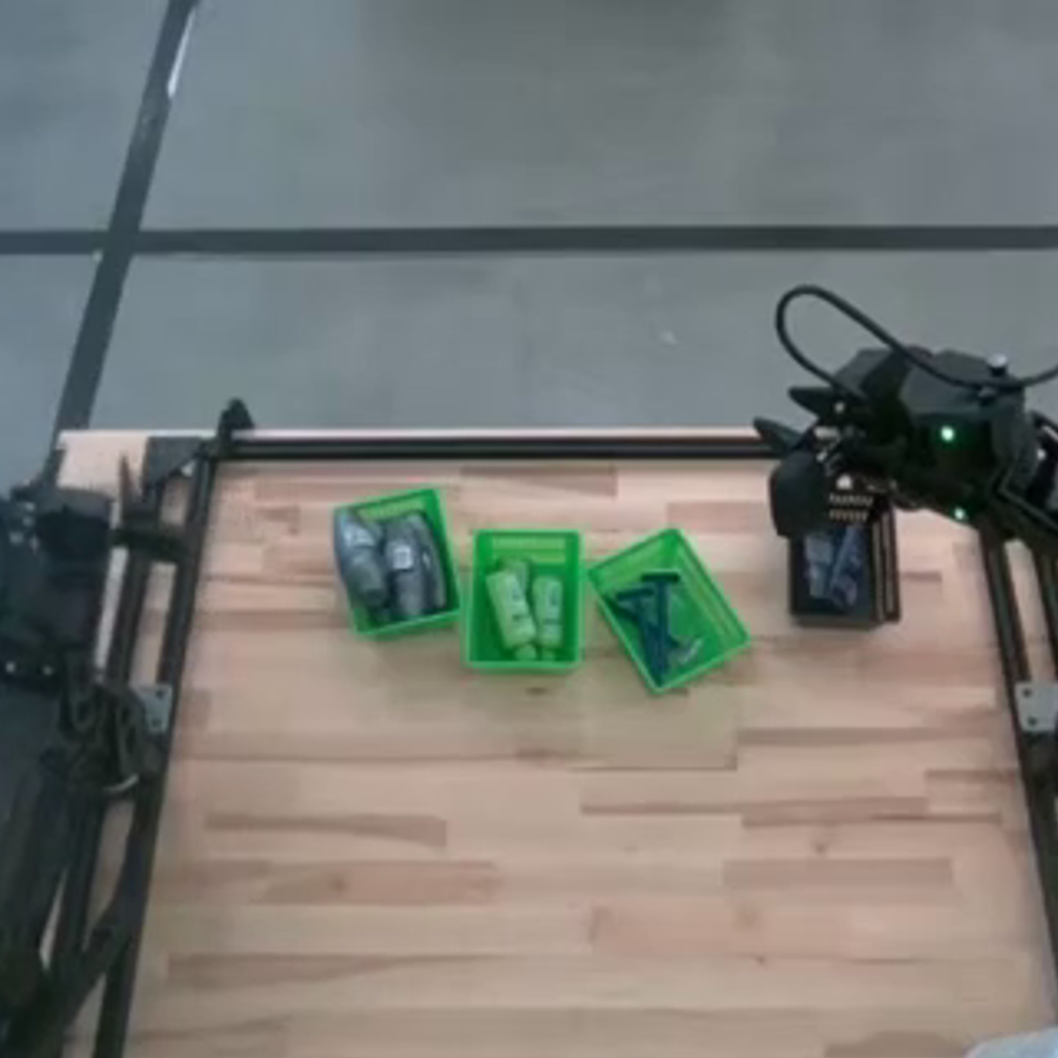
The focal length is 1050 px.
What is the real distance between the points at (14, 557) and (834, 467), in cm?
64.0
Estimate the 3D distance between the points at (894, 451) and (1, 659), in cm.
71.7
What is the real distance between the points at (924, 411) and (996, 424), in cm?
4.7
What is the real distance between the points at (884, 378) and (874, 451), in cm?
5.3
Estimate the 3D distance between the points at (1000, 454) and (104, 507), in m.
0.703
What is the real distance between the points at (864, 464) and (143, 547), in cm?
62.9
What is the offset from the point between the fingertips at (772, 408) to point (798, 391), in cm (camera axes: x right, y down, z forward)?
2.1, -1.3, -0.3
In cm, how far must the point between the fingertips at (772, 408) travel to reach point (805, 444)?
8.2
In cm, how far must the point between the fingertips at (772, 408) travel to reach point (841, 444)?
9.0
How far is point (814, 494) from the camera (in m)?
0.786
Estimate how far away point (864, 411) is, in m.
0.736
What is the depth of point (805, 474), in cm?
77.5
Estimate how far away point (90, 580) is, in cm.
90.8
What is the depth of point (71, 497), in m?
0.877
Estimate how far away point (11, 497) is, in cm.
90.4
